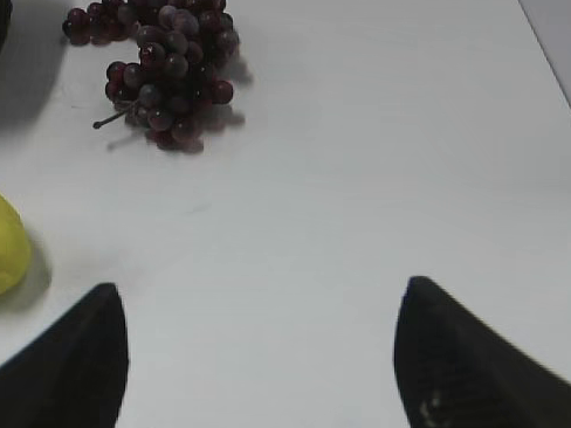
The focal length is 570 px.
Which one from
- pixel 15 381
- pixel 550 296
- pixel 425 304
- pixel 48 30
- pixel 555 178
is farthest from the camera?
pixel 48 30

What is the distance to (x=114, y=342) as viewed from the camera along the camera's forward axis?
0.356ft

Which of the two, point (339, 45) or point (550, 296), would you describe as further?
point (339, 45)

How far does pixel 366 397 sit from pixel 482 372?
0.270 meters

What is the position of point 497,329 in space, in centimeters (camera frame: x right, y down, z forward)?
(13.4, 7.3, 37.0)

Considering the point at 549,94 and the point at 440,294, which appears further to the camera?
the point at 549,94

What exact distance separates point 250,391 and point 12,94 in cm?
31.3

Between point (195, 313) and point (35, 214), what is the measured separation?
5.47 inches

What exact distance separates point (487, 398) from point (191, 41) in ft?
1.310

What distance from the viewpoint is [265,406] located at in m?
0.333

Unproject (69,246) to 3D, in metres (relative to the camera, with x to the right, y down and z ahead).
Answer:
(-0.146, 0.022, 0.387)

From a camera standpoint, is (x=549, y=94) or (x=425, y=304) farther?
(x=549, y=94)

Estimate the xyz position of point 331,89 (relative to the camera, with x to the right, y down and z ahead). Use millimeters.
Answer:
(39, -106, 488)

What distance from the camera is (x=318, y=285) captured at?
0.380 meters

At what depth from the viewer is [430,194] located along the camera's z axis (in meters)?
0.428

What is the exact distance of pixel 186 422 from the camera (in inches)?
12.80

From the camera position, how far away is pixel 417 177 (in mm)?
437

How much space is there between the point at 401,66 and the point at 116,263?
30.0 cm

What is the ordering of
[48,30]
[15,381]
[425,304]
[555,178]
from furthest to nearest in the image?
[48,30], [555,178], [425,304], [15,381]

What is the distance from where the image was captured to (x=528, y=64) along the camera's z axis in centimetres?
51.7

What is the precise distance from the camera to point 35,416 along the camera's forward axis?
75mm

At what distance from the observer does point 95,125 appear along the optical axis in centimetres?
42.2

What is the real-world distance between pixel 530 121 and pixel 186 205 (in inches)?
11.33
